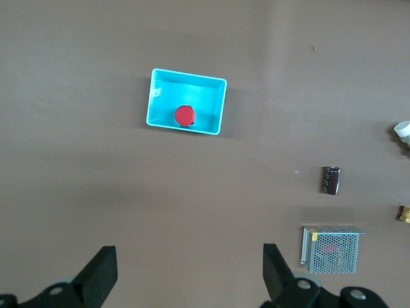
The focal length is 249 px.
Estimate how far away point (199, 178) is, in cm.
56.6
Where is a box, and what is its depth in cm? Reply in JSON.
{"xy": [214, 103], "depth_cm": 54.5}
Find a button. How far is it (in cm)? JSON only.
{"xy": [184, 115], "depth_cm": 46.7}
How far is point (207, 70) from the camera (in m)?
0.54
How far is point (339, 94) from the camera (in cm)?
55.3
